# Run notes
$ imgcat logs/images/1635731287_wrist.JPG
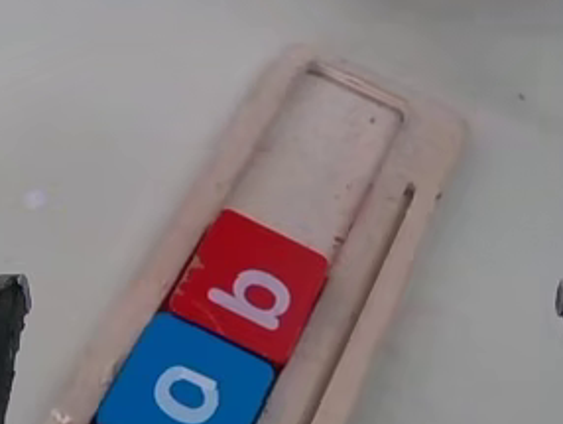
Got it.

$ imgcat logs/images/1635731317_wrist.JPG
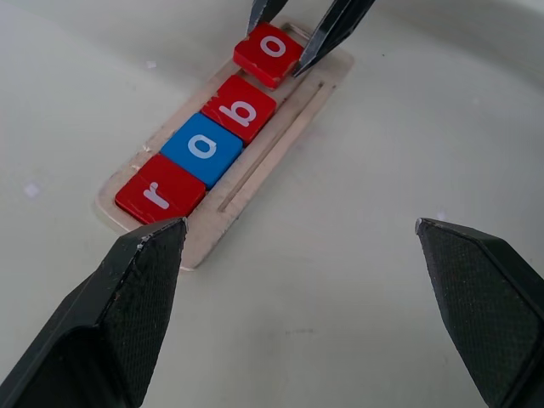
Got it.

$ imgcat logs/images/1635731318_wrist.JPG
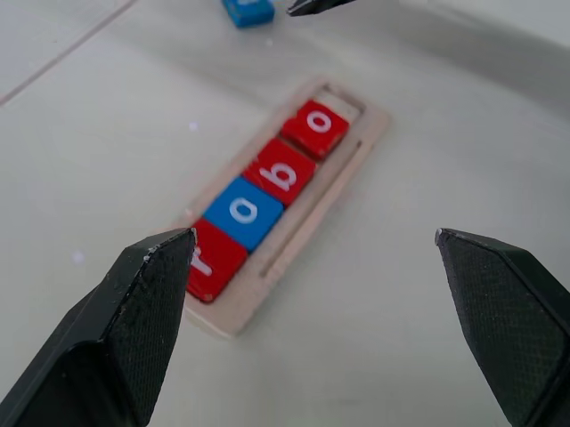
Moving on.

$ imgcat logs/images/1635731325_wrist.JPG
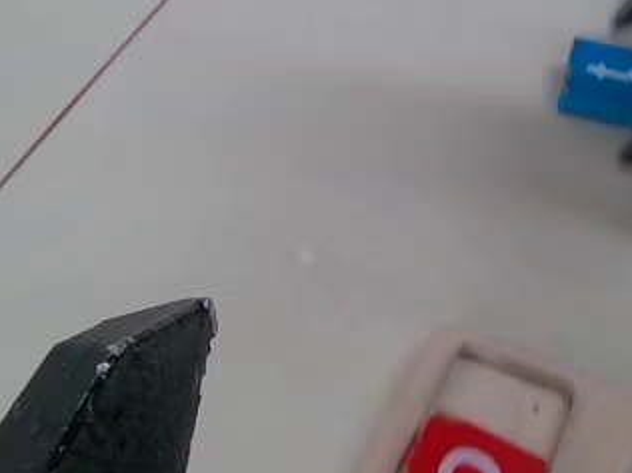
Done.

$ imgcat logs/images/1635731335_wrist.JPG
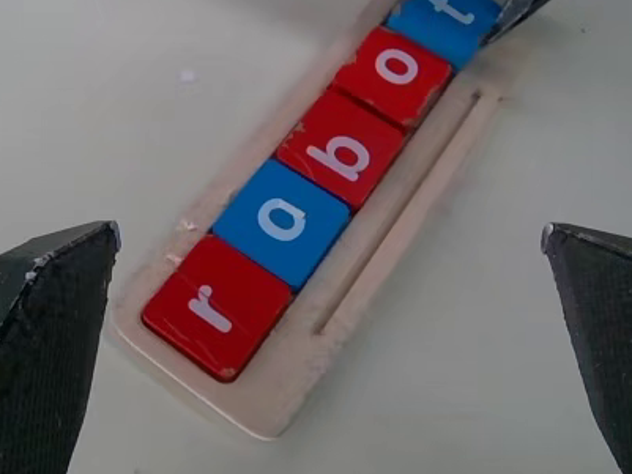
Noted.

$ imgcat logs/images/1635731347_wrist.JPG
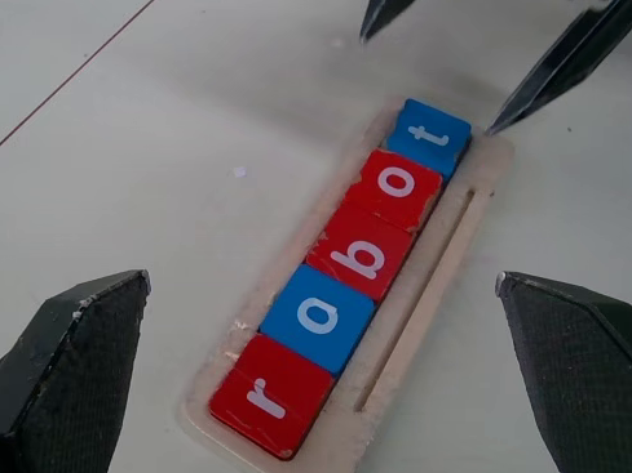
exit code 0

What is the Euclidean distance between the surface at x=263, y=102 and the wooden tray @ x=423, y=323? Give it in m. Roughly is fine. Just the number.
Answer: 0.12
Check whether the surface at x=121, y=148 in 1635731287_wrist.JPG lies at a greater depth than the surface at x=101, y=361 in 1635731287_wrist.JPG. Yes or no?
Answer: yes
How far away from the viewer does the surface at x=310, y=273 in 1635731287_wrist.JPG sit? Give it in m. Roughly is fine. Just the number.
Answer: 0.19
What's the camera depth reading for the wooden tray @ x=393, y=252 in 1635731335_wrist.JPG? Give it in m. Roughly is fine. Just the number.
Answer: 0.19
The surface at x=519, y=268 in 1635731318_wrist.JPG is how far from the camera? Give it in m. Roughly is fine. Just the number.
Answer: 0.07
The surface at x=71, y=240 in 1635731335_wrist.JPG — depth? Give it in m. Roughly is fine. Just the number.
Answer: 0.08
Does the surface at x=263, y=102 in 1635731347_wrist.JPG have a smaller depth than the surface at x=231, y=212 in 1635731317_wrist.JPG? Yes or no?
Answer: no
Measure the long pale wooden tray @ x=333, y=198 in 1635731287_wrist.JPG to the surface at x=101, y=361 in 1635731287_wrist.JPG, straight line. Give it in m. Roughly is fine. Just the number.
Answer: 0.08
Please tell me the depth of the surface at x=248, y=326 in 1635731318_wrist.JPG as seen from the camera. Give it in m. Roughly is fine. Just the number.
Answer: 0.16
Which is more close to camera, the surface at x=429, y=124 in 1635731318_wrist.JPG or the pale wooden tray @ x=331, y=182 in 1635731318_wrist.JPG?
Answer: pale wooden tray @ x=331, y=182 in 1635731318_wrist.JPG
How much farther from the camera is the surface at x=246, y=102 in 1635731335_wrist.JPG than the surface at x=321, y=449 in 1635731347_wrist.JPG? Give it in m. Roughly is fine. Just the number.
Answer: 0.04
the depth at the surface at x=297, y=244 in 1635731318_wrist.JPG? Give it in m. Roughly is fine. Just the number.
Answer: 0.18
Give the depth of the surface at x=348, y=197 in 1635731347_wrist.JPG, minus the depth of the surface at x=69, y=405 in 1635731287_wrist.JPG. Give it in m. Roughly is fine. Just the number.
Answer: 0.04
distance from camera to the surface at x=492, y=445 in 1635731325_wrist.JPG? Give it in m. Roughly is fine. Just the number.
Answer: 0.18
